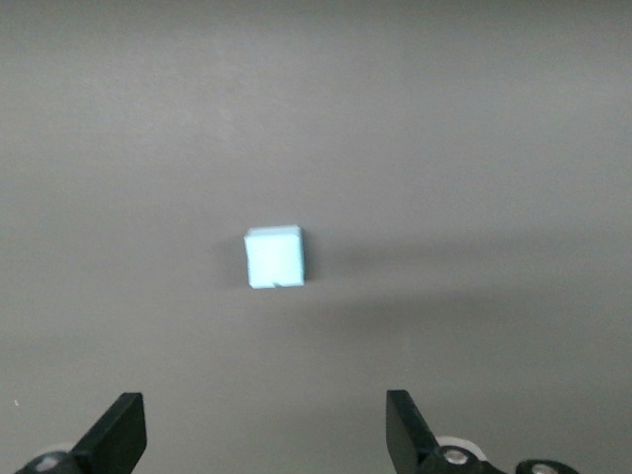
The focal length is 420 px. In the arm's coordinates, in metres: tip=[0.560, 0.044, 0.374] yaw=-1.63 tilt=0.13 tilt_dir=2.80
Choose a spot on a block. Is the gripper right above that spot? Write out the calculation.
Block: pixel (274, 246)
Where the gripper would land: (294, 256)
Gap right in the picture: about -0.023 m
Gap up in the picture: about 0.012 m
Picture right, in the arm's axes = (cos(yaw), sin(yaw)) = (cos(-1.63), sin(-1.63)) = (-0.059, -0.998)
Picture up, in the arm's axes = (-sin(yaw), cos(yaw)) = (0.998, -0.059)
Move = gap right * picture right + gap up * picture up = -0.023 * (-0.059, -0.998) + 0.012 * (0.998, -0.059) = (0.013, 0.022) m
Goal = tip + move = (0.560, 0.044) + (0.013, 0.022) = (0.573, 0.066) m
Length of the move = sqrt(0.013^2 + 0.022^2) = 0.026 m
Lined up (within 0.02 m)? 0.026 >= 0.02, so no
